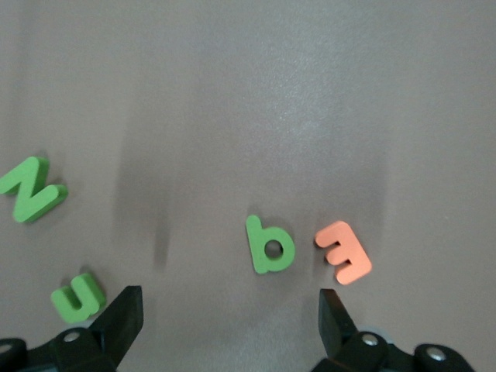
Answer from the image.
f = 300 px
If a person described the small green letter near 259,236 as being to the left of the orange letter near 338,232 here, did they get it right? yes
Which side of the image centre is crowded by the orange letter near 338,232, right or left? right
